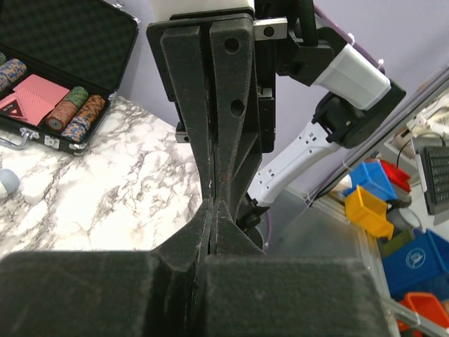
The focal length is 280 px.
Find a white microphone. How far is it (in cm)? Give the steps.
Position in the image: (10, 182)
Edges: (10, 170), (10, 194)
Span in the image = 194 − 170 = 24 px
True span ≈ 4.2 cm
Depth = focal length × true span ÷ span in the image = 280 × 4.2 ÷ 24 = 49.0 cm
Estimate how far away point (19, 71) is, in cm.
63.4
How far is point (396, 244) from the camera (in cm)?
236.1
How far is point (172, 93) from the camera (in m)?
0.178
